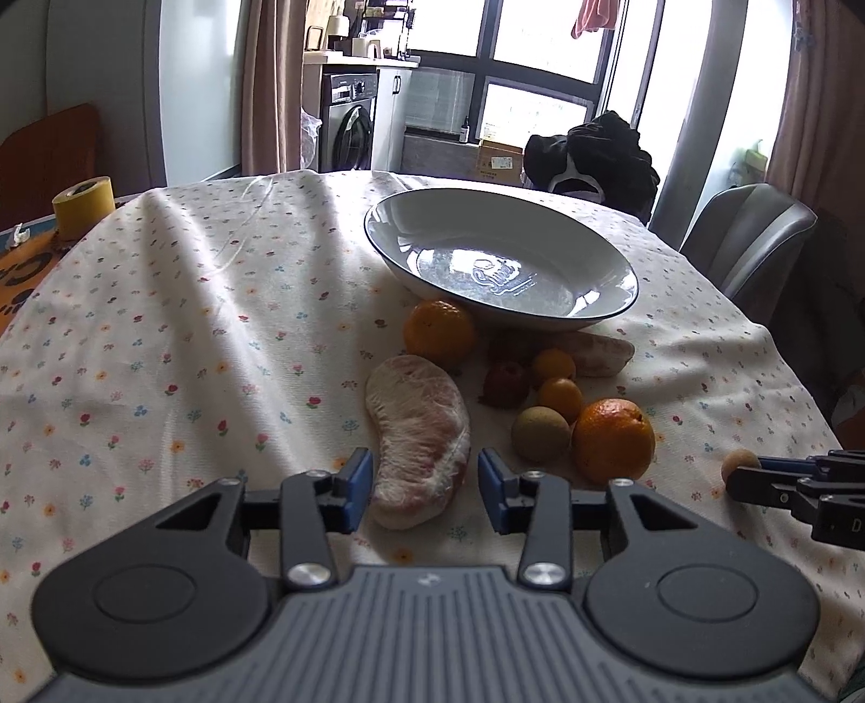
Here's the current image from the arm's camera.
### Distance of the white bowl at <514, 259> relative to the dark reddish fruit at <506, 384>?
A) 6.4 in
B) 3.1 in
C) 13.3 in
A

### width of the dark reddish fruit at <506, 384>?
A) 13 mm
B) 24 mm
B

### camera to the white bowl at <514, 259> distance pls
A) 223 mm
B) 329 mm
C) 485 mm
B

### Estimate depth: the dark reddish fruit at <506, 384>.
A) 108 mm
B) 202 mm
B

